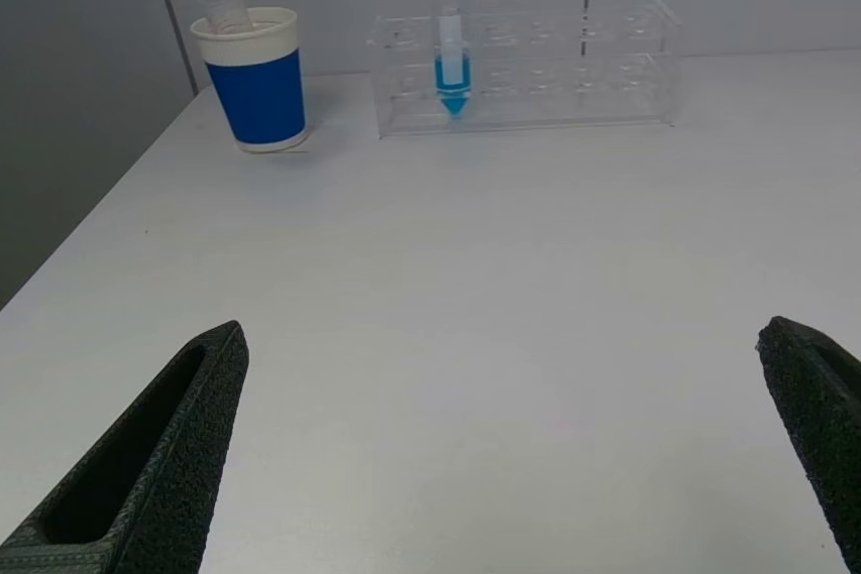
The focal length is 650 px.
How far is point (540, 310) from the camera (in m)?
0.347
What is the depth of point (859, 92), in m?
0.559
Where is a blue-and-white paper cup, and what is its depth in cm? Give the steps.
Pixel: (255, 79)
Endpoints: (210, 78), (300, 70)
Size in the image = sqrt((300 - 210)**2 + (78 - 70)**2) = 90 px
Actual size ~ 6.6 cm
Distance = focal length * actual size / size in the image = 650 * 6.6 / 90 = 47.7 cm
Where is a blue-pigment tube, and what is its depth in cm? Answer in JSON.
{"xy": [451, 62], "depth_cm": 51.0}
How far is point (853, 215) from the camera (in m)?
0.403
